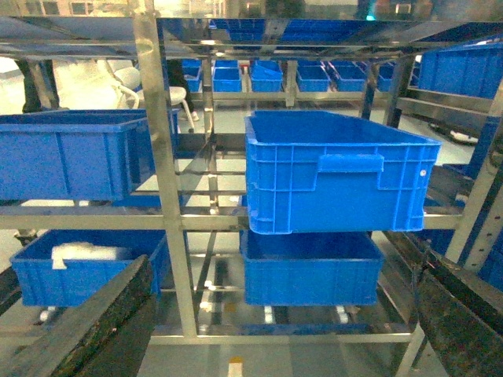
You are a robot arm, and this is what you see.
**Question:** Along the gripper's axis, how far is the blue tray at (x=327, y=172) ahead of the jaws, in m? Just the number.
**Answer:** 0.40

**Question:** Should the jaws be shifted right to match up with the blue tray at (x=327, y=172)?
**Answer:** Yes.

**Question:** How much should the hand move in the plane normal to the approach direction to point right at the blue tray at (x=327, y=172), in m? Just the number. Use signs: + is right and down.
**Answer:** (0.11, 0.17)

